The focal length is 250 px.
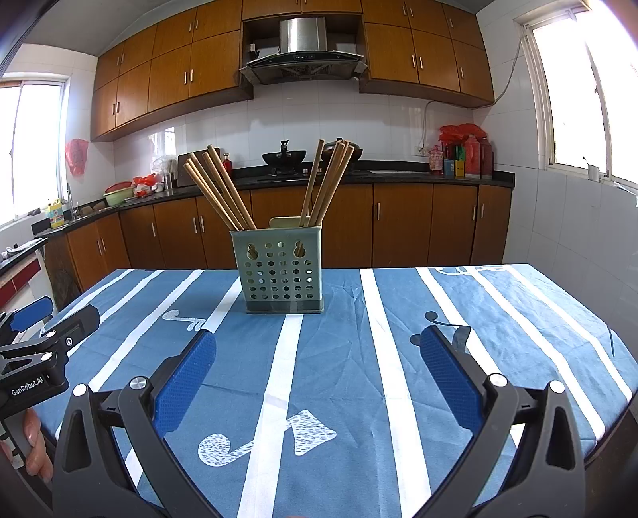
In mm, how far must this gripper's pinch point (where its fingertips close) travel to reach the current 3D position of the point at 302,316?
266

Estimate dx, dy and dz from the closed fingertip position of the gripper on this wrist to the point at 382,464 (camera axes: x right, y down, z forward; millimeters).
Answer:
(56, 146, 27)

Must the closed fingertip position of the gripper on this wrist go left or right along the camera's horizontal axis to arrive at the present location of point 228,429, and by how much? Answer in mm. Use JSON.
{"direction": "left", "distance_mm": 93}

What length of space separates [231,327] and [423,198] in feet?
4.845

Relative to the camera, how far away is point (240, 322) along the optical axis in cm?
37.2

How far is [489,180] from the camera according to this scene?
1.480 m

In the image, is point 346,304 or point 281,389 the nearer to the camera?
point 281,389

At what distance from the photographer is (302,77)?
1.552m

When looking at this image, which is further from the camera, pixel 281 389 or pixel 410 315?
pixel 410 315

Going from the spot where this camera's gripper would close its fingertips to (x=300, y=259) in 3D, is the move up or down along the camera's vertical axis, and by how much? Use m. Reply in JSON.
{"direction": "up", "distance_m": 0.036}

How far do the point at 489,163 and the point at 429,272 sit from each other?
1.761 metres

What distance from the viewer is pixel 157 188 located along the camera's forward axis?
184.6 centimetres

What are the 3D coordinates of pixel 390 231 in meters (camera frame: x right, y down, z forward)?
(0.471, -0.182, 1.562)

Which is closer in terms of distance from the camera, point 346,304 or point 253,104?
point 346,304

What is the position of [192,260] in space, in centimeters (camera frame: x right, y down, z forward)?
(-90.9, 1.0, 160.9)

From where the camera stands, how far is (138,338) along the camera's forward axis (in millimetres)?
313

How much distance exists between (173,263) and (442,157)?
7.609 feet

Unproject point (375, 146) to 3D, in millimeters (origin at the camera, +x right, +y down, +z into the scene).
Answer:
(476, -947, 1876)

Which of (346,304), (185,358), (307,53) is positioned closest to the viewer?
(185,358)

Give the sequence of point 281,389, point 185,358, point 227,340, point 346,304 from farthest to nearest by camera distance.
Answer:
1. point 346,304
2. point 227,340
3. point 281,389
4. point 185,358

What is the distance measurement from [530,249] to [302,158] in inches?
70.92

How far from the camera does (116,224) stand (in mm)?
1439

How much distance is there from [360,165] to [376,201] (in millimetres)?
612

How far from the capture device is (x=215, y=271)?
1.816 feet

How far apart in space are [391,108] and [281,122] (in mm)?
941

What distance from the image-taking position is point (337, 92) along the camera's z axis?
1707 millimetres

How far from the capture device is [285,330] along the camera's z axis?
35.4 centimetres
